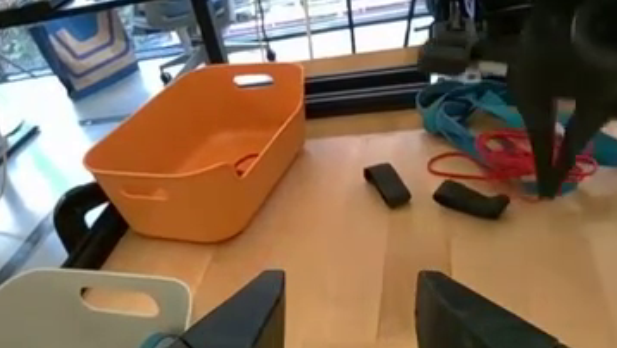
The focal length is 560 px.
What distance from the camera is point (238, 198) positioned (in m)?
0.444

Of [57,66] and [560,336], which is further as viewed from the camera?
[57,66]

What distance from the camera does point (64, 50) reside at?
326.9cm

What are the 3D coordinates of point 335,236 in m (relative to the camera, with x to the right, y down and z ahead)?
(0.021, 0.049, 0.435)

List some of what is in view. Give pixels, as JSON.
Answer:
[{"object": "red rubber band", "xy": [492, 162]}]

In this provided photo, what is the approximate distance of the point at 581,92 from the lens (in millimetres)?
320

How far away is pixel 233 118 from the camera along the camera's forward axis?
0.606m

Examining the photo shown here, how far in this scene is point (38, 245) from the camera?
2135mm

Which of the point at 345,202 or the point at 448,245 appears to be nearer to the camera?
the point at 448,245

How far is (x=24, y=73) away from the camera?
365.6cm

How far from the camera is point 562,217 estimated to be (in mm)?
399

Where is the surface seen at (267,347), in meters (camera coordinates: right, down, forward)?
(-0.006, 0.025, 0.079)

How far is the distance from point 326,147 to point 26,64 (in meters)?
3.644

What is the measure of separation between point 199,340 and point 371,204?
39.3 centimetres

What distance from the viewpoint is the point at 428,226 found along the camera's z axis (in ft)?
1.385

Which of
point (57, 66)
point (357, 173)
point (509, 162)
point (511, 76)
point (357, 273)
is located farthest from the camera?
point (57, 66)

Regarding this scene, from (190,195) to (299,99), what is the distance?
162 millimetres

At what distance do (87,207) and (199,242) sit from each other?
12.2 centimetres
